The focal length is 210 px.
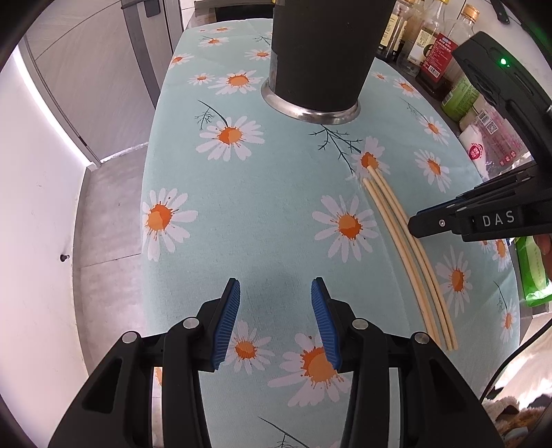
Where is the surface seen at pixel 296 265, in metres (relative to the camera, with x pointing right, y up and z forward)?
(0.013, -0.024, 0.145)

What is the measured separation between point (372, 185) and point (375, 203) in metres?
0.017

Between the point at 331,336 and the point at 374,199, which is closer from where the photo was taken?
the point at 331,336

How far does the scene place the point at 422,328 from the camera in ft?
0.436

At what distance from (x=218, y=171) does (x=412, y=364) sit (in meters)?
0.178

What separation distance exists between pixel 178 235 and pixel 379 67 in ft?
1.450

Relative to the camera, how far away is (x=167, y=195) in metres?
0.156

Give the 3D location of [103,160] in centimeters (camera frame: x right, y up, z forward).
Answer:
(-131.2, 53.0, 114.0)

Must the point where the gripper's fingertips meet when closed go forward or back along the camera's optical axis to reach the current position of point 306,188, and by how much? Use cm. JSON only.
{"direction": "forward", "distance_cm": 3.7}

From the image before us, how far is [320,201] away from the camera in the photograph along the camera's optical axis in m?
0.165

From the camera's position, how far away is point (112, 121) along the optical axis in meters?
0.901

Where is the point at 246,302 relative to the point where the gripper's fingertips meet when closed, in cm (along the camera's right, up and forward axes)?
(-2.0, -1.2, 0.4)

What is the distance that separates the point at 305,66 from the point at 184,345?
0.213 metres

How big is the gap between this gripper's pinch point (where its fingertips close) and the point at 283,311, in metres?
0.019

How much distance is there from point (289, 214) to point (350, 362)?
0.113 metres

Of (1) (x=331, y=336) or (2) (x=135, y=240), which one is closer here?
(1) (x=331, y=336)

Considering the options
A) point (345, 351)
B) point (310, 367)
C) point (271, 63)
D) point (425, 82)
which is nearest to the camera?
point (345, 351)

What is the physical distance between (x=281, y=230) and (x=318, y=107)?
0.135 meters

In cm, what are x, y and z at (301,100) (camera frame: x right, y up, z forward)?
(2.4, 13.0, 18.4)

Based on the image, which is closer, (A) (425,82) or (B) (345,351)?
(B) (345,351)

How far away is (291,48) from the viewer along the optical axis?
136 millimetres

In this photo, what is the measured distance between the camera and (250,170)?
170 millimetres

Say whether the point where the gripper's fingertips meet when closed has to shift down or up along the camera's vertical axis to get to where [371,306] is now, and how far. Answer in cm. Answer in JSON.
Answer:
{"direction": "down", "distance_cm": 2.0}

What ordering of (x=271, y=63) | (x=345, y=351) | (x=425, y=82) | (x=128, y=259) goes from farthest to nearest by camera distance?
(x=128, y=259) → (x=425, y=82) → (x=271, y=63) → (x=345, y=351)

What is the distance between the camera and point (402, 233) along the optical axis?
0.161 metres

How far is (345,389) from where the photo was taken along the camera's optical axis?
0.115 metres

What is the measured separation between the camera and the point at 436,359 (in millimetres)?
50
